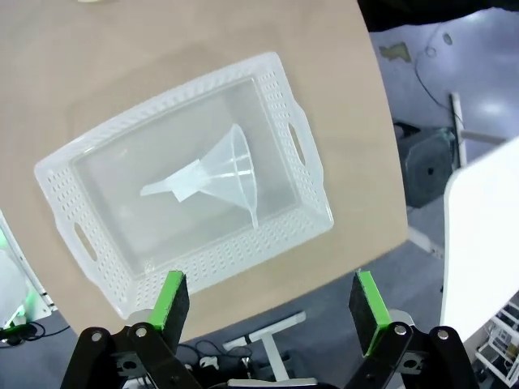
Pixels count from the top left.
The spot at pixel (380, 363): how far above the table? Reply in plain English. Its height is 32.3 centimetres.
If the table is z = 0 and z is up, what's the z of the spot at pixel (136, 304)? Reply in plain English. It's 5.7 centimetres up.
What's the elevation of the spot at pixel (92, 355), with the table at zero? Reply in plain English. Its height is 29.8 centimetres.
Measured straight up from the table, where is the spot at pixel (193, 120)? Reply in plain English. Its height is 0.0 centimetres.
